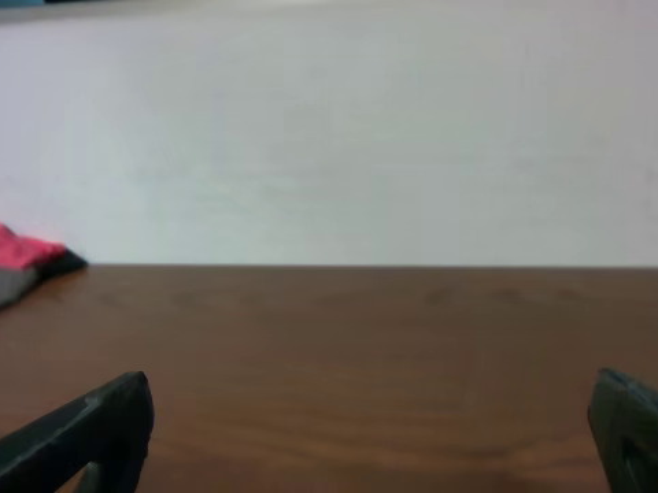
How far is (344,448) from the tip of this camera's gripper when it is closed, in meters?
0.283

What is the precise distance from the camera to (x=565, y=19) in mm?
484

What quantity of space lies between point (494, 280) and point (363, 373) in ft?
0.819

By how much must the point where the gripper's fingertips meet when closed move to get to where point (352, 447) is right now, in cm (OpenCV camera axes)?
(1.1, 12.4, 25.5)

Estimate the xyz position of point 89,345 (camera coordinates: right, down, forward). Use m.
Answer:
(-0.267, 0.112, 0.522)

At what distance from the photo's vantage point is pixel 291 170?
2.028 ft

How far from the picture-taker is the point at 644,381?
0.376 meters

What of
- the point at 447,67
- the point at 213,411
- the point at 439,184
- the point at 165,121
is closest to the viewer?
the point at 213,411

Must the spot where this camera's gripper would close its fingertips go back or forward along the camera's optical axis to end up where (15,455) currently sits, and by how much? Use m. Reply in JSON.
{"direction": "back", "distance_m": 0.027}

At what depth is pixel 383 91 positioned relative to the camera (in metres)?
0.554

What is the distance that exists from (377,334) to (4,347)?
0.425m

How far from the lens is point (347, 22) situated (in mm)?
533

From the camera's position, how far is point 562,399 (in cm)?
36.9

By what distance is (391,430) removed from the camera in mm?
359

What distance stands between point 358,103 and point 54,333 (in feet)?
1.519

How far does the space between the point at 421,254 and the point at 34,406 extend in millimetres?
468

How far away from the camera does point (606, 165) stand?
0.531 metres

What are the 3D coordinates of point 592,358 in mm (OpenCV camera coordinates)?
(259, 110, 414)

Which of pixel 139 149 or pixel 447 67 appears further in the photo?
pixel 139 149

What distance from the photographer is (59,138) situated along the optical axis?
0.671m

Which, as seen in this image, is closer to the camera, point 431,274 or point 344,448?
point 344,448

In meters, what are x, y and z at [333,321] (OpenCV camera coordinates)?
(0.007, 0.087, 0.522)

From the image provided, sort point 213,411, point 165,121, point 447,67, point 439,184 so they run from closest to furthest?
point 213,411 → point 447,67 → point 439,184 → point 165,121

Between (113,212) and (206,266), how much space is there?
0.160 m

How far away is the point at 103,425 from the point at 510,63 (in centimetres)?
55.9

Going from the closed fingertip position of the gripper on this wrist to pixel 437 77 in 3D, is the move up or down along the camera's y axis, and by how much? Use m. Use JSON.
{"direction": "up", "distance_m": 0.242}

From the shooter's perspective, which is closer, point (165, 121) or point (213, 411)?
point (213, 411)
